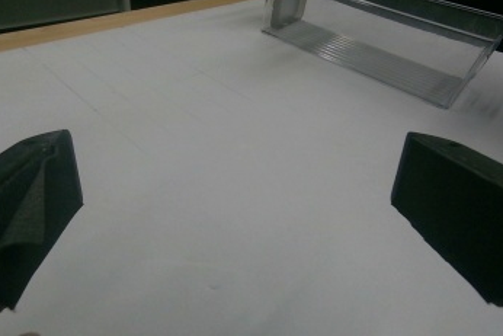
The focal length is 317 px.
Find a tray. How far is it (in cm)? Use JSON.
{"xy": [384, 55], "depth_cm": 42.4}
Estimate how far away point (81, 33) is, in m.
0.404
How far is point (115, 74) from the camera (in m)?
0.317
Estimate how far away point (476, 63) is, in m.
0.309
